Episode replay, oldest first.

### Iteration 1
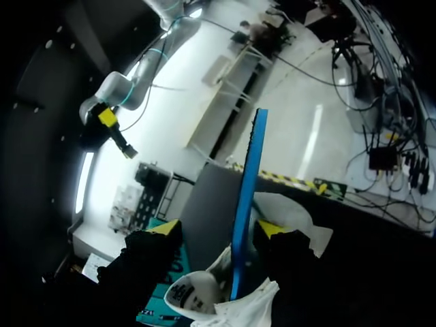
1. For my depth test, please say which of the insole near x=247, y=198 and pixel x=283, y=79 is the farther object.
pixel x=283, y=79

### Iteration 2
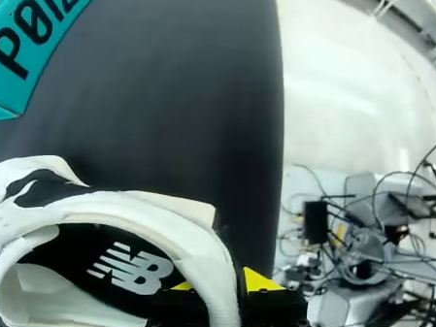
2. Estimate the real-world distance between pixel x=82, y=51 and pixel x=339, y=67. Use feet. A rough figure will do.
The distance is about 5 feet.
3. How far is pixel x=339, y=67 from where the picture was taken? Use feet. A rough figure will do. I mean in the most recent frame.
The depth is 4 feet.

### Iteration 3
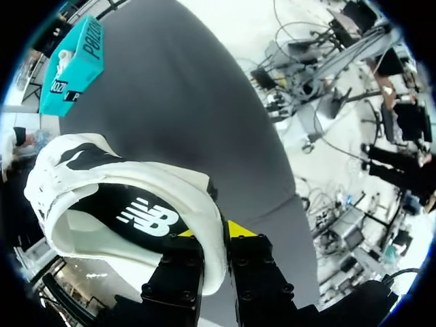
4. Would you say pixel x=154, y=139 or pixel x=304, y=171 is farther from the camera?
Probably pixel x=304, y=171.
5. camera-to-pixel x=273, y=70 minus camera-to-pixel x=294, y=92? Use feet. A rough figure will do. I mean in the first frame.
Roughly 3 feet farther from the camera.

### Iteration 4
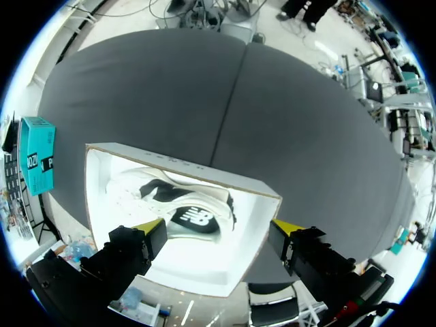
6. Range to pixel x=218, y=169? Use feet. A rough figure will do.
Looks like 1 foot.
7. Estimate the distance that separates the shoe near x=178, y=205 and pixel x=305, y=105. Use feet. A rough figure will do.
The distance is about 1 foot.
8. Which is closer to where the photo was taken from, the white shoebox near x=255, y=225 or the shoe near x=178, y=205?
The shoe is nearer the lens.

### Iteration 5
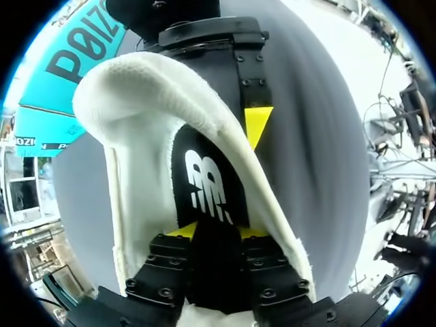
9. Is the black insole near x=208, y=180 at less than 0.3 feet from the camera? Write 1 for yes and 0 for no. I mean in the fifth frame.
0
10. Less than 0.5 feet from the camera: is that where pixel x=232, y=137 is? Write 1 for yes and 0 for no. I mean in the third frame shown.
0
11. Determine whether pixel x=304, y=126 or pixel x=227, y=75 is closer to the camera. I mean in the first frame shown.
Closer: pixel x=304, y=126
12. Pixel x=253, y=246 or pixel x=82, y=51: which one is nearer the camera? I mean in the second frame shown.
Pixel x=253, y=246, it seems.
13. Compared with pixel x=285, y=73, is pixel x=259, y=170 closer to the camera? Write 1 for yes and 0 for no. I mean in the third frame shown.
1
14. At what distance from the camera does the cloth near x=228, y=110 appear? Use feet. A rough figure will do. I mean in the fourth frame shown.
Close to 1 foot.
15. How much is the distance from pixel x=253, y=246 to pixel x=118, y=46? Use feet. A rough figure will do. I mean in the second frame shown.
Just about 1 foot.
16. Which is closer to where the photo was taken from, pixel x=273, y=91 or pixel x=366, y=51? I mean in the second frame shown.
The nearer one is pixel x=273, y=91.
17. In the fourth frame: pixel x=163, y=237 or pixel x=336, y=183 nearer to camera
Looks like pixel x=163, y=237.
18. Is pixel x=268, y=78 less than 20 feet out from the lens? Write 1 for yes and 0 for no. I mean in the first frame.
1
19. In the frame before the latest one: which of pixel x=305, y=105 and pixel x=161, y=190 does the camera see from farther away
Pixel x=305, y=105 is further away.
